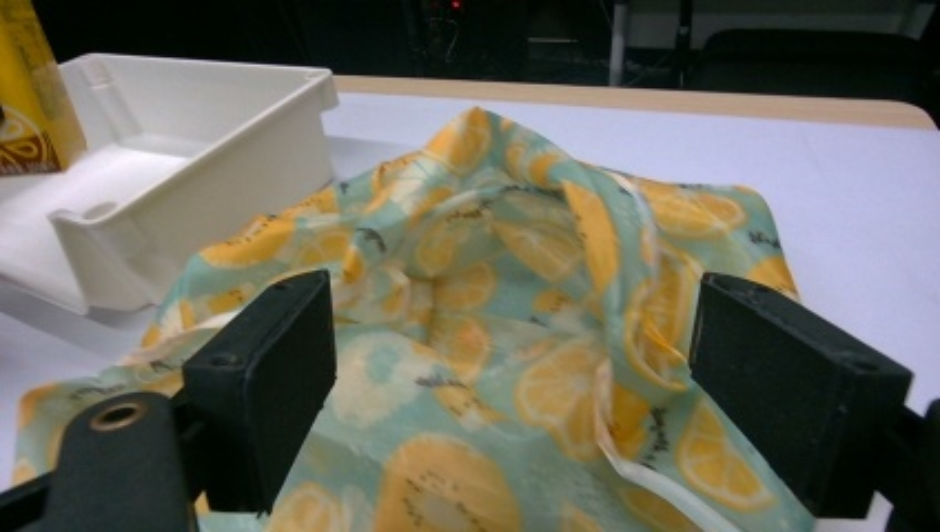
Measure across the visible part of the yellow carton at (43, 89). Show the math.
Actual span ≈ 7.0 cm
Edges: (43, 32), (43, 171)
Span in pixels = 171 − 32 = 139 px
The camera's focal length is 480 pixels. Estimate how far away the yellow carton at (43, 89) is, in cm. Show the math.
Distance from the camera = focal length × actual span / span in pixels = 480 × 7.0 / 139 = 24.2 cm
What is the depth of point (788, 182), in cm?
32.0
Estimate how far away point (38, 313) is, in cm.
30.8
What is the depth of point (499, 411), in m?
0.157
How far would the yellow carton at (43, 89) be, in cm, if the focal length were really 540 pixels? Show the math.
Distance from the camera = focal length × actual span / span in pixels = 540 × 7.0 / 139 = 27.2 cm
